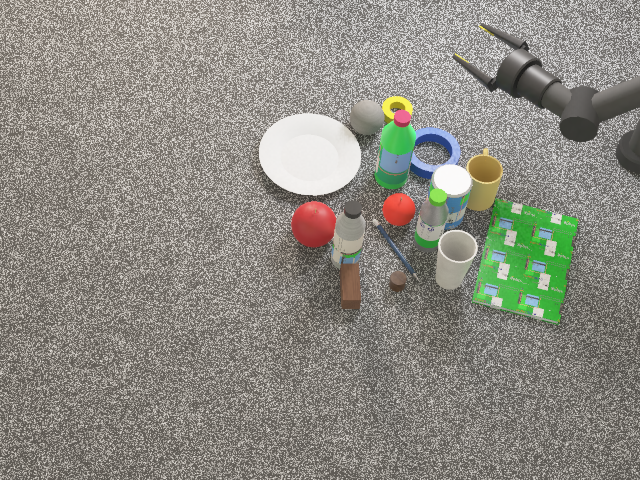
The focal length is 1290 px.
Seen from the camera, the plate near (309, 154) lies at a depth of 2.44 m.
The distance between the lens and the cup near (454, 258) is 2.30 m.
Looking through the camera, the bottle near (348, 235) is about 2.22 m away.
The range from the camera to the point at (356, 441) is 2.13 m.
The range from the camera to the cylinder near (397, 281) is 2.28 m.
